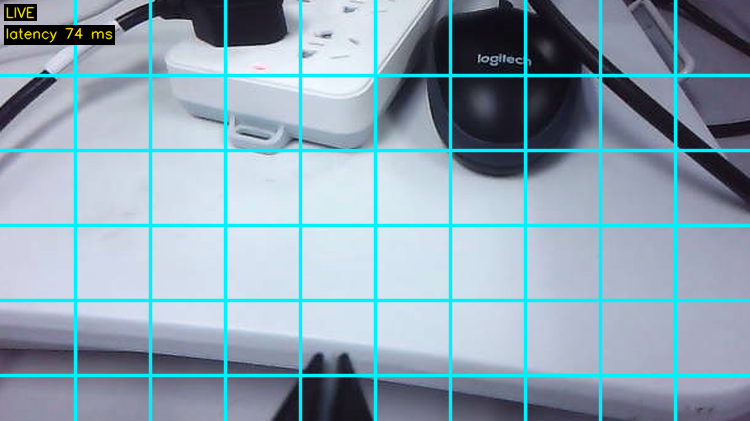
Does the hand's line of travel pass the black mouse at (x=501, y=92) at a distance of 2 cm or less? No.
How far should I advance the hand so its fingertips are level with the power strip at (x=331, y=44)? 15.5 cm.
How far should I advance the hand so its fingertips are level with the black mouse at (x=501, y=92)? 11.7 cm.
